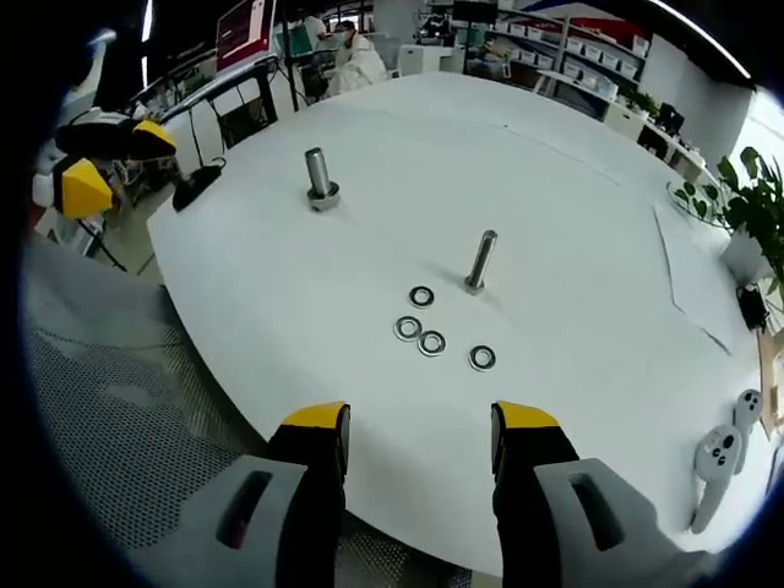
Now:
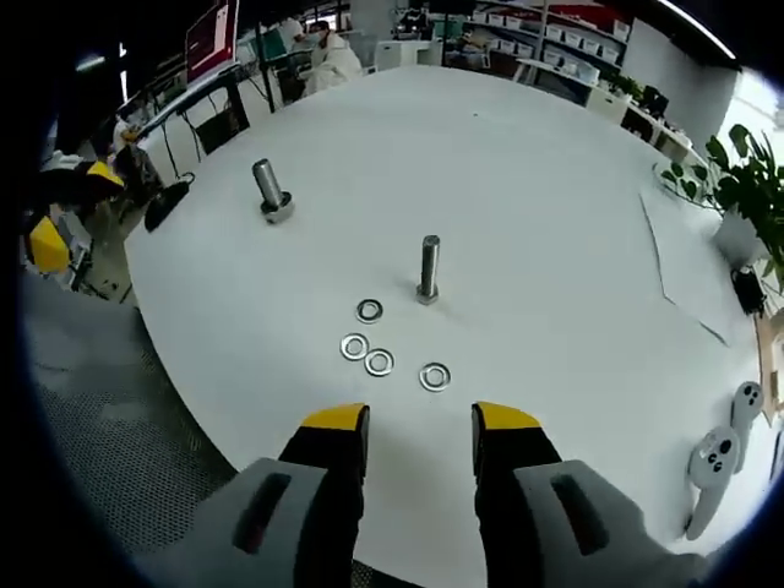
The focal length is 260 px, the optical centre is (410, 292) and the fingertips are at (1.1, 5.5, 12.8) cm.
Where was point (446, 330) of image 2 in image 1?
[492, 318]
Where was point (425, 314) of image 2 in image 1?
[473, 303]
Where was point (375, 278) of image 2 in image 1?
[424, 268]
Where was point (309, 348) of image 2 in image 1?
[362, 329]
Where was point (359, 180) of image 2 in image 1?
[403, 178]
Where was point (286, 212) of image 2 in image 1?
[332, 201]
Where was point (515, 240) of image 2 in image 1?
[547, 243]
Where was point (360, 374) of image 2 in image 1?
[413, 353]
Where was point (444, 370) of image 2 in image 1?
[490, 353]
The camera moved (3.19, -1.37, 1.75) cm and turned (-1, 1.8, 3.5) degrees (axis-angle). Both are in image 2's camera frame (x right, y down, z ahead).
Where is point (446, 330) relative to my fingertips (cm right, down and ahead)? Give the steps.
Match in image 1: (492, 318)
Lens distortion: small
With the camera's turn undone = (492, 318) rotated by (1, -1.8, -3.5) degrees = (484, 308)
Parallax in x = 484 - 446 = 38 px
Pixels from centre = 484 - 410 = 74 px
Depth = (focal length * move right - pixels from centre * move ahead) / parallax = (260 * 3.19 - 74 * 1.75) / 38 = (829.4 - 129.5) / 38 = 699.9 / 38 = 18.4 cm
Right of the camera = (x - centre x) * depth / focal length = (446 - 410) * 18.4 / 260 = 2.5 cm
Down from the camera = (y - centre y) * depth / focal length = (330 - 292) * 18.4 / 260 = 2.7 cm
Offset = (right, down, depth) - fingertips = (2.5, 2.7, 18.4) - (1.1, 5.5, 12.8) = (1.4, -2.8, 5.6) cm
Is that point where the fingertips would close? no
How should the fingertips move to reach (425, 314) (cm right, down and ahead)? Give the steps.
Match in image 1: (473, 303)
Lens distortion: small
With the camera's turn undone = (473, 303) rotated by (1, -1.8, -3.5) degrees = (465, 295)
Parallax in x = 465 - 425 = 40 px
Pixels from centre = 465 - 410 = 55 px
Depth = (focal length * move right - pixels from centre * move ahead) / parallax = (260 * 3.19 - 55 * 1.75) / 40 = (829.4 - 96.25) / 40 = 733.15 / 40 = 18.3 cm
Right of the camera = (x - centre x) * depth / focal length = (425 - 410) * 18.3 / 260 = 1.1 cm
Down from the camera = (y - centre y) * depth / focal length = (314 - 292) * 18.3 / 260 = 1.5 cm
Offset = (right, down, depth) - fingertips = (1.1, 1.5, 18.3) - (1.1, 5.5, 12.8) = (0.0, -4.0, 5.5) cm
Is that point where the fingertips would close? no
